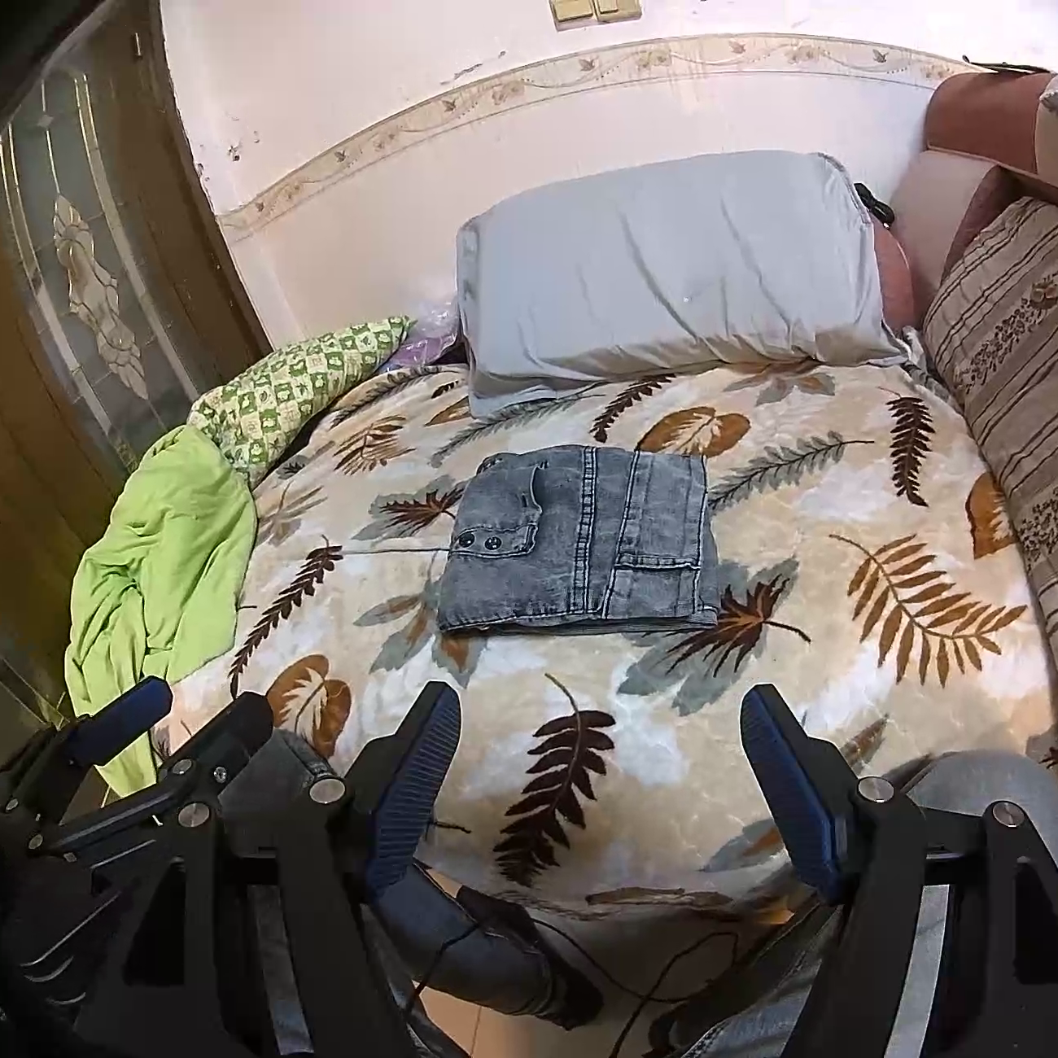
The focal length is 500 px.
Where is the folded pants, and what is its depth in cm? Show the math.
Pixel: (579, 540)
Edges: (450, 541), (713, 538)
Size in the image = √((713 − 450)² + (541 − 538)²) = 263 px
True size ≈ 23.1 cm
Distance from the camera = focal length × true size / size in the image = 500 × 23.1 / 263 = 43.9 cm
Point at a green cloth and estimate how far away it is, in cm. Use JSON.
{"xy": [165, 553], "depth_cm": 49.8}
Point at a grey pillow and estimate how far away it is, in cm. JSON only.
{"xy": [676, 261], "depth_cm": 63.7}
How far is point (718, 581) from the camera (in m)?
0.427
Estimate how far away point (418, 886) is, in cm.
37.7
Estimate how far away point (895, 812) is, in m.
0.066
